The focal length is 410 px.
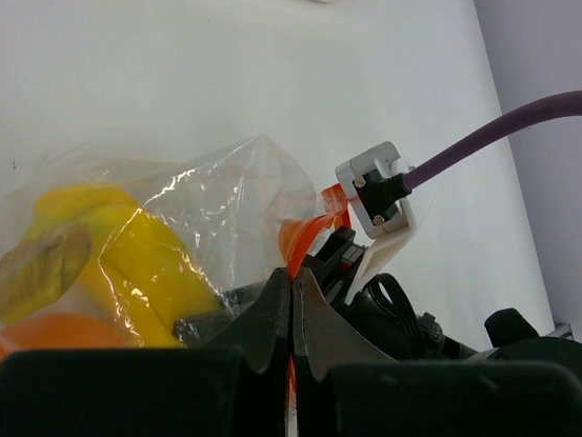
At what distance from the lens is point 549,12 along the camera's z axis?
71.2cm

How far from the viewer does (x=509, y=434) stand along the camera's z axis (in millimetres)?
30

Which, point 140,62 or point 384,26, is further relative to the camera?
point 384,26

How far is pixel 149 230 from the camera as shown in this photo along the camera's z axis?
0.930 feet

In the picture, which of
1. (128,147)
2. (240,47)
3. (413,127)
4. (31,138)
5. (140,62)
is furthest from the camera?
(413,127)

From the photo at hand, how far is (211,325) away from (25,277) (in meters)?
0.12

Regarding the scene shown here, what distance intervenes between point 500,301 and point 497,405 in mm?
652

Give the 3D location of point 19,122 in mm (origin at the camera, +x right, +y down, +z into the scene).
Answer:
(-190, -67, 286)

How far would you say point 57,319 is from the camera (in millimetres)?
253

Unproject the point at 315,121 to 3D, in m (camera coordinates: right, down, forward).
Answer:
(0.027, -0.107, 0.456)

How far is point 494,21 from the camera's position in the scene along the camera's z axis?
0.79 m

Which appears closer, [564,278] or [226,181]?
[226,181]

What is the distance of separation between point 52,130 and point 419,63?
506 millimetres

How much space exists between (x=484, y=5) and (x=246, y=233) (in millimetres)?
732

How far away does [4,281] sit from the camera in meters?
0.26

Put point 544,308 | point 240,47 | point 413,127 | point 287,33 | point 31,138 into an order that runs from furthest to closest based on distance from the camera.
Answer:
point 544,308
point 413,127
point 287,33
point 240,47
point 31,138

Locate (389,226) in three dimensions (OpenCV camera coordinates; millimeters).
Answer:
(46, 4, 194)

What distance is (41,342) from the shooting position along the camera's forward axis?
24.5 cm

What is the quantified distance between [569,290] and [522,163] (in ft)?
0.78

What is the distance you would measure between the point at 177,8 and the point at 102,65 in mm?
101

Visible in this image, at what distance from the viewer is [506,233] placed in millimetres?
657

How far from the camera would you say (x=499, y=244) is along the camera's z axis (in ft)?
2.08

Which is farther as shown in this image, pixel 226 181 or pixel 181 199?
pixel 226 181
